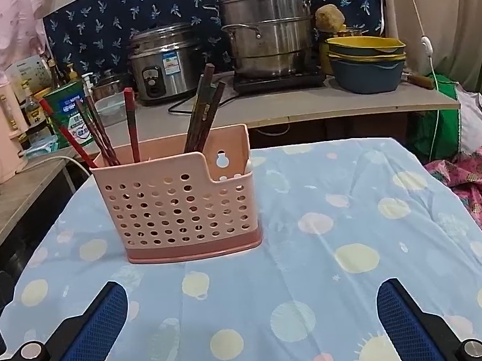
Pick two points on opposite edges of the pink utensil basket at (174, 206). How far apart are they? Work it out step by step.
True size ≈ 16.0 cm
Opposite edges: (167, 136), (188, 260)
Size in pixels = √((188 - 167)² + (260 - 136)²) = 126 px
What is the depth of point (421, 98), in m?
0.735
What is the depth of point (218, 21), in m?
1.081
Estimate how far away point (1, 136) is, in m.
0.605
